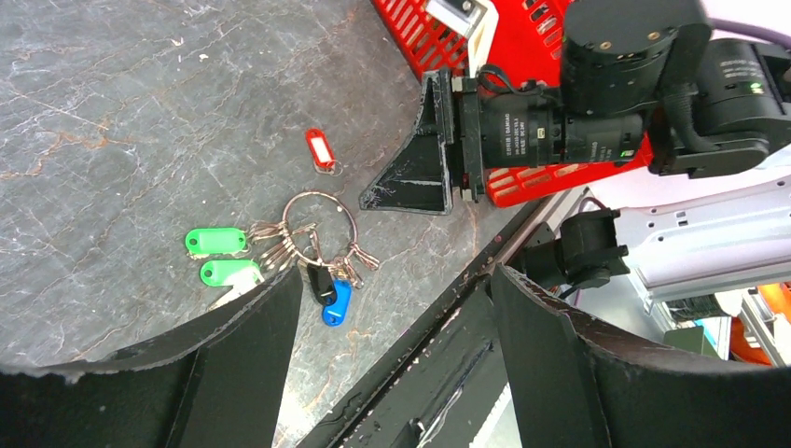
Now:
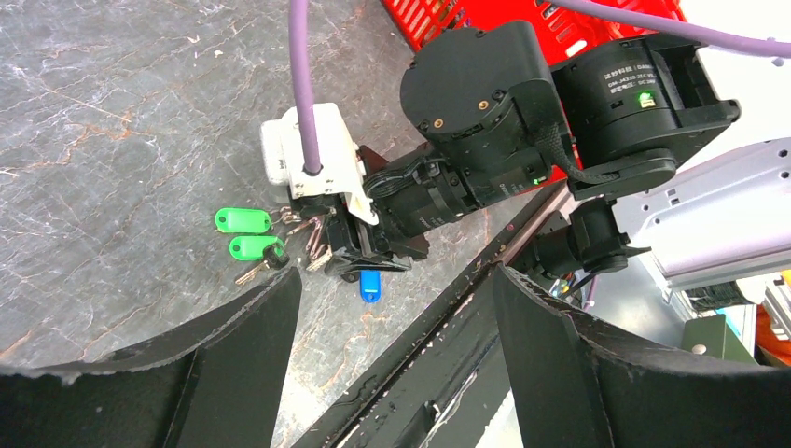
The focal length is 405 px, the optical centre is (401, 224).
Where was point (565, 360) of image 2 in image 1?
on the gripper
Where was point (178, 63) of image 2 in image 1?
[161, 67]
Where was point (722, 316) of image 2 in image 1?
[700, 328]
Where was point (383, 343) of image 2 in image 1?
[369, 360]
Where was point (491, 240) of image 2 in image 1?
[479, 252]
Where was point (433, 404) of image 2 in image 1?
[418, 422]
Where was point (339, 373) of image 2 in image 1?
[324, 393]
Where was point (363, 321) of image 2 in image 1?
[348, 338]
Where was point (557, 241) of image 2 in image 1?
[544, 254]
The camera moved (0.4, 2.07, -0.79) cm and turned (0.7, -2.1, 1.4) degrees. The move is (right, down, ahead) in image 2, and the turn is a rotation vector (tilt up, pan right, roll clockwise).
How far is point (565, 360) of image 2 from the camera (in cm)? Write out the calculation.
In image 1: it moves with the camera, so can't triangulate
Depth by eye ≈ 8.5 cm
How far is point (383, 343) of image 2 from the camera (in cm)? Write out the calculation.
In image 1: (369, 360)
Lens distortion: small
With the camera's turn undone = (369, 360) rotated by (-0.7, 2.1, -1.4) degrees = (387, 366)
Shift in y = 366 − 343 = 23 px
Pixels from centre = 366 − 224 = 142 px
Depth = (focal length × move down − pixels from centre × move ahead) ÷ shift = (405 × 2.07 − 142 × (-0.79)) ÷ 23 = (838.35 − (-112.18)) ÷ 23 = 950.53 ÷ 23 = 41.3 cm
